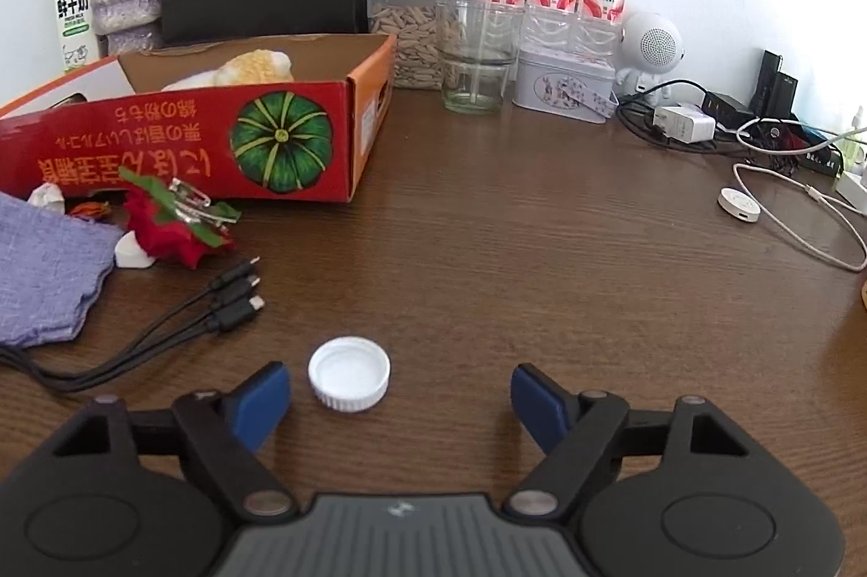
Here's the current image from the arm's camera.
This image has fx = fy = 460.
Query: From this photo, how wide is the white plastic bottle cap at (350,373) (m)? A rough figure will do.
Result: That'd be about 0.03 metres.
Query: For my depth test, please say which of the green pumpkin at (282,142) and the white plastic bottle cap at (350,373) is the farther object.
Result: I think the green pumpkin.
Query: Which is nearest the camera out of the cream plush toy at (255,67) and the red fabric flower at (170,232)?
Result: The red fabric flower is closer.
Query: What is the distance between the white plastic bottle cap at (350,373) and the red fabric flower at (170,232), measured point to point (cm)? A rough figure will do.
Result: The distance is about 11 centimetres.
